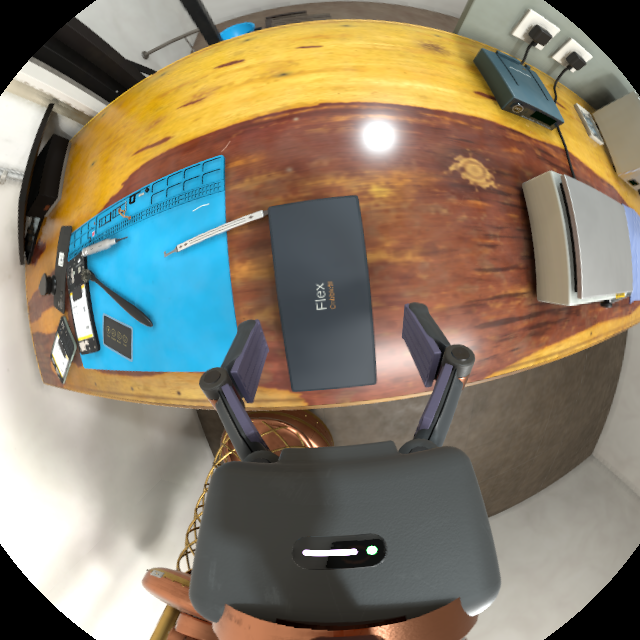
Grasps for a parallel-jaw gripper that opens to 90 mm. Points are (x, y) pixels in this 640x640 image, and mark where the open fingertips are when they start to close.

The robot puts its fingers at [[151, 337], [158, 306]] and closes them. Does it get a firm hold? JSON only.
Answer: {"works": false, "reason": "slips"}

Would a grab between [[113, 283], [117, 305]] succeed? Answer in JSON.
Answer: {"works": false, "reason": "slips"}

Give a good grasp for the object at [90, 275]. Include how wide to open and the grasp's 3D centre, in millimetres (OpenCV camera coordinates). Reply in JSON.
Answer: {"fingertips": [[113, 305], [117, 284]], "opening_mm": 32, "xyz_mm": [-283, -35, 238]}

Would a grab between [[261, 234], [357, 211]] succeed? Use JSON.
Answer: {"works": false, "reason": "off_balance"}

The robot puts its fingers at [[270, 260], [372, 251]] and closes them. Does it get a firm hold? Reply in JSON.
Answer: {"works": true}

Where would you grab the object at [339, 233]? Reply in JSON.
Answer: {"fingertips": [[274, 300], [376, 289]]}

